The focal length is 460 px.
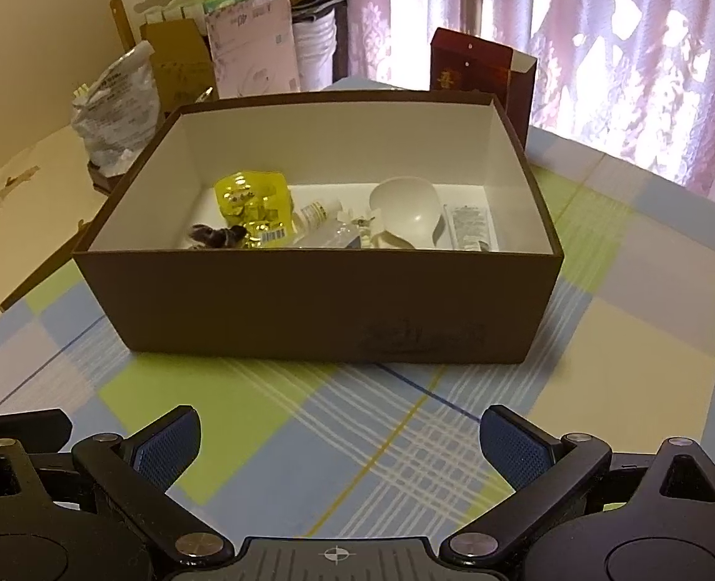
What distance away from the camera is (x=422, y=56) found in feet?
4.889

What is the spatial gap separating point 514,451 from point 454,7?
1539 millimetres

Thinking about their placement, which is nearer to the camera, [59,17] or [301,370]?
[301,370]

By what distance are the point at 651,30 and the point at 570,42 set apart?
27.6 cm

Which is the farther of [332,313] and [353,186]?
[353,186]

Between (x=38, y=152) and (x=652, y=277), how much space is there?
1.793 meters

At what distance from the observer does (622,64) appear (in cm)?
114.2

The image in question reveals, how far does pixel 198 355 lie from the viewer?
365 mm

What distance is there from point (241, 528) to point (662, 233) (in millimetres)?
510

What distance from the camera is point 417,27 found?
1.417 m

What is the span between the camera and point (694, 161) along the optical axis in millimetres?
1143

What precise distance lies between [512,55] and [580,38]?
1083 millimetres

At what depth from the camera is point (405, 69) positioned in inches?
61.75

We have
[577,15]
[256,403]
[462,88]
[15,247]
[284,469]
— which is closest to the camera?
[284,469]

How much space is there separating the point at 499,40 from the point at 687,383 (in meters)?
1.319

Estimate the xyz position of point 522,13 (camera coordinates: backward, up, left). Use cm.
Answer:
(-119.8, 84.8, -51.7)

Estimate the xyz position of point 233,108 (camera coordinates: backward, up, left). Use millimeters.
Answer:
(-472, 199, 133)

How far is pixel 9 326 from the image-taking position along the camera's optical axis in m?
0.392

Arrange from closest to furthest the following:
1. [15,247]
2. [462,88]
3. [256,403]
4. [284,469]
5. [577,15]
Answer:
[284,469]
[256,403]
[462,88]
[15,247]
[577,15]

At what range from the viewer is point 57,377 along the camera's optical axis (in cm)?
34.9

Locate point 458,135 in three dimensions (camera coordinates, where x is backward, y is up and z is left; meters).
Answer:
(-0.480, 0.167, -0.110)

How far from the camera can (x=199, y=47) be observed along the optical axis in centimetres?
105.9

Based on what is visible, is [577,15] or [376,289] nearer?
[376,289]
